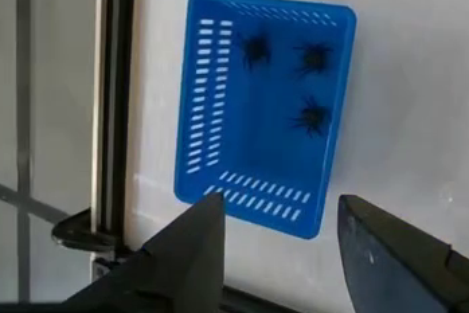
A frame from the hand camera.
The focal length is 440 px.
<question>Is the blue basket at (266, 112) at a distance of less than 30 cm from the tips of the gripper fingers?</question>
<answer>yes</answer>
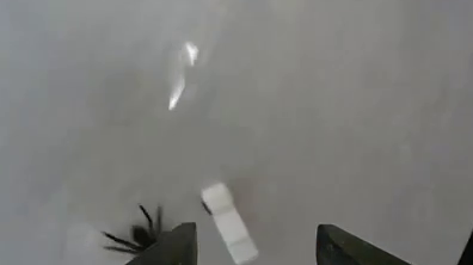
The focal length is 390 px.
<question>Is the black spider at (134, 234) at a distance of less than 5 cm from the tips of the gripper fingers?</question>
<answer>no</answer>
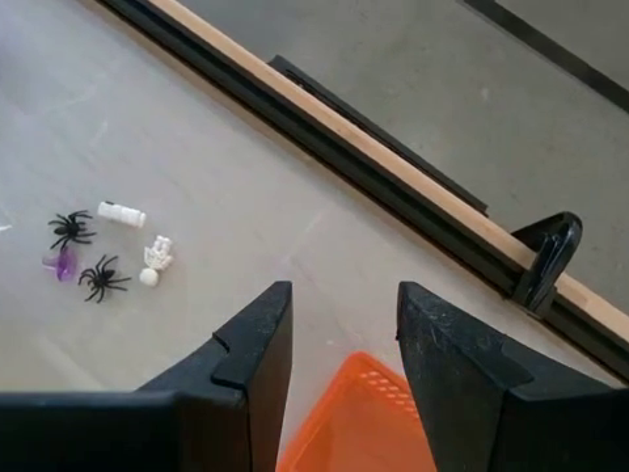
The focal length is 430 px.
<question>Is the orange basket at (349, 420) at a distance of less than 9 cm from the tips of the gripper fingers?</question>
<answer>no</answer>
